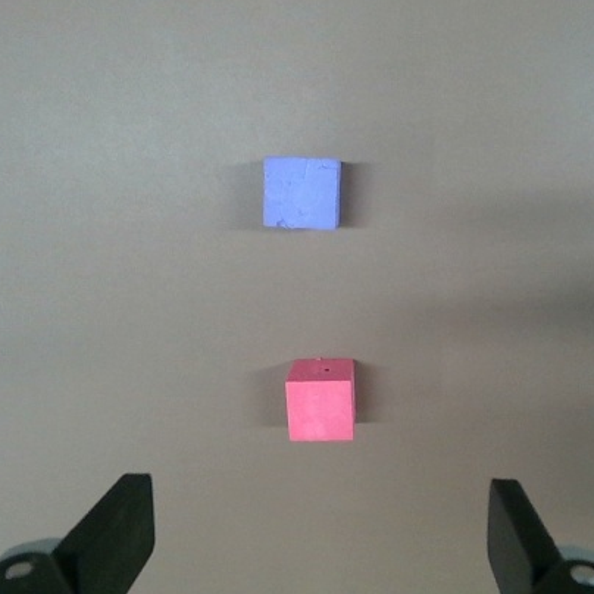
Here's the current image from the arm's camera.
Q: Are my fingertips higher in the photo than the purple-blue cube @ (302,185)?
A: No
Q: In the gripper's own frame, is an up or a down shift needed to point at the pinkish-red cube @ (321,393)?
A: Down
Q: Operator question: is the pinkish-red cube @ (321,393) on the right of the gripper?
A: No
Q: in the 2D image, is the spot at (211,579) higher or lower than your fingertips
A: Lower
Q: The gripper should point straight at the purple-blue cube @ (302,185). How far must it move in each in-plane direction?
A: Left 3.7 centimetres and up 12.6 centimetres
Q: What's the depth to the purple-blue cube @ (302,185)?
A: Roughly 47.7 centimetres
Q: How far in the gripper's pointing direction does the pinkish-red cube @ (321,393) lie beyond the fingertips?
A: Roughly 35.0 centimetres
